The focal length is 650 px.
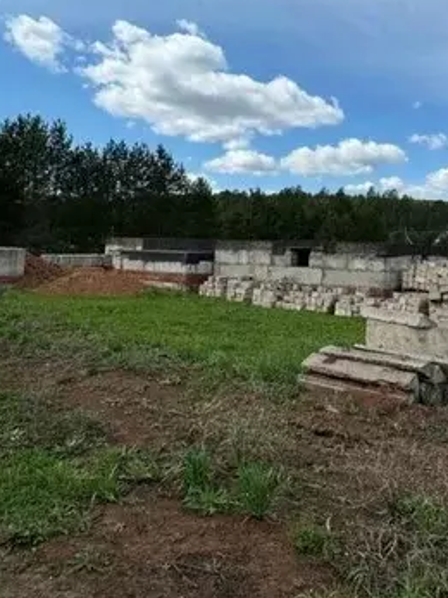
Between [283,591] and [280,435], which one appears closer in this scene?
[283,591]

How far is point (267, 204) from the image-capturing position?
5485 cm

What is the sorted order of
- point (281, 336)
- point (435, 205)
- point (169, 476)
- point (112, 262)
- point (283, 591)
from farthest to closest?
point (435, 205) → point (112, 262) → point (281, 336) → point (169, 476) → point (283, 591)

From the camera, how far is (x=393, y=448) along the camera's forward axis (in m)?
5.07

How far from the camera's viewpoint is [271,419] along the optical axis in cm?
578

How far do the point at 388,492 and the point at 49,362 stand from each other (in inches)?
220

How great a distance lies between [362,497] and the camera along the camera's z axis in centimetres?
418

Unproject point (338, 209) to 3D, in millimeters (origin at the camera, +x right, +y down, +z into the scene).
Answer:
(9513, -7452, 52805)

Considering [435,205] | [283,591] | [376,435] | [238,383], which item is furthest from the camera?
[435,205]

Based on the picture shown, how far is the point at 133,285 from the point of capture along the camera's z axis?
21138mm

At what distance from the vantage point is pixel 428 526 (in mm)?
3714

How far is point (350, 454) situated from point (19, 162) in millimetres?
41541

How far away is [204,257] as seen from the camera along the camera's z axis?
72.5 feet

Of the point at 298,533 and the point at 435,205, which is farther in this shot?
the point at 435,205

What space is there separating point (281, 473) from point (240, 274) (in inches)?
634

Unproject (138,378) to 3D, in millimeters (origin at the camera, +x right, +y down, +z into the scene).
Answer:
(-904, 823, 7600)

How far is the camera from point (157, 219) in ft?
132

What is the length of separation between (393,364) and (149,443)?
2.56m

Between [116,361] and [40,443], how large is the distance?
118 inches

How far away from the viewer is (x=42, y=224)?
3739cm

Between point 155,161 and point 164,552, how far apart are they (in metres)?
51.7

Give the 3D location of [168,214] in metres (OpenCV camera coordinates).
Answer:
(-3.49, -5.54, 42.14)

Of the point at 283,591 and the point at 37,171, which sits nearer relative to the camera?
the point at 283,591
